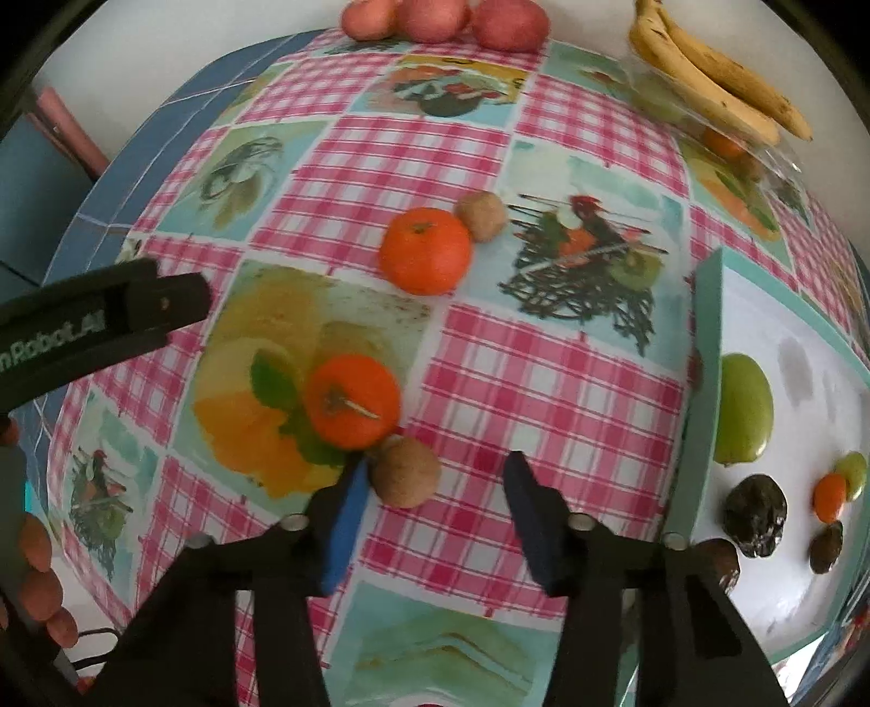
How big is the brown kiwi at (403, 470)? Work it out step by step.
True span: about 2.7 cm
Endpoints: (384, 440), (424, 502)
Span in the image = sqrt((424 - 384)^2 + (502 - 440)^2) = 74 px
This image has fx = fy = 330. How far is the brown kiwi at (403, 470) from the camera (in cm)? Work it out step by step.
Distance from the camera = focal length * true span / span in the image = 330 * 2.7 / 74 = 12.0 cm
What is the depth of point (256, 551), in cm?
6.5
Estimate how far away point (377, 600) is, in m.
0.119
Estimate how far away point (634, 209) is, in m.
0.152
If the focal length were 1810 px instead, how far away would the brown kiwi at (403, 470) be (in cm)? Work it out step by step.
Distance from the camera = focal length * true span / span in the image = 1810 * 2.7 / 74 = 66.0 cm
